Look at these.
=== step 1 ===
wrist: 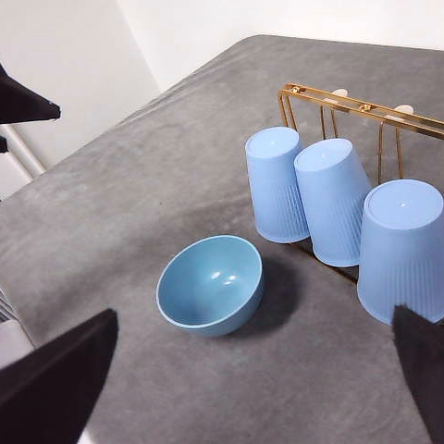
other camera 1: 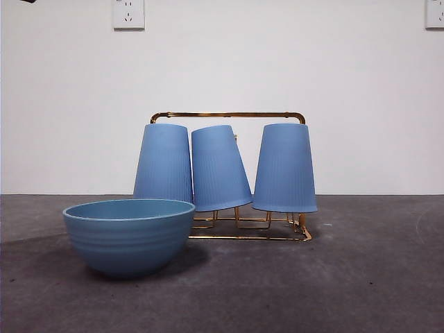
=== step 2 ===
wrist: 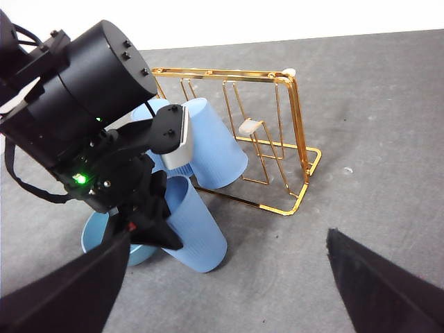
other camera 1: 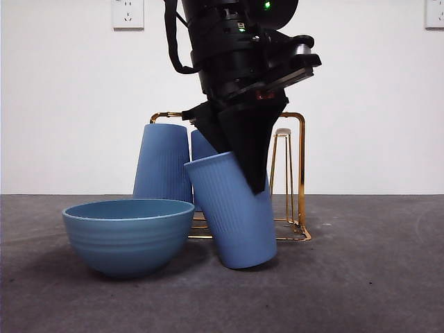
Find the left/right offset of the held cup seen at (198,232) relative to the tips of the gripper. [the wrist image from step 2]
3.3 centimeters to the left.
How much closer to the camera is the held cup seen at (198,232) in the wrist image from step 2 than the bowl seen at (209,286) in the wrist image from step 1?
15.1 centimeters.
